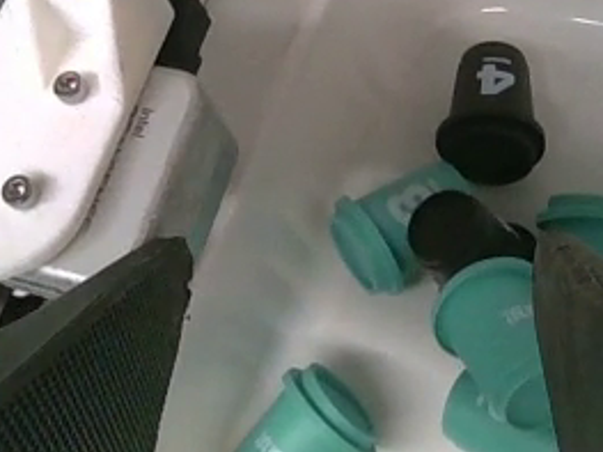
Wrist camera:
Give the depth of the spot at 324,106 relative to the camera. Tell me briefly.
Approximately 30.1 centimeters.
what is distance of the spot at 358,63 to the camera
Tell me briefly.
Roughly 31.5 centimeters.
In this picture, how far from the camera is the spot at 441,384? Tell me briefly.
Roughly 29.4 centimeters from the viewpoint.
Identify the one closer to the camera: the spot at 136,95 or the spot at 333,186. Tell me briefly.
The spot at 136,95.
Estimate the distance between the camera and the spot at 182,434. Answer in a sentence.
The depth is 27.1 centimeters.
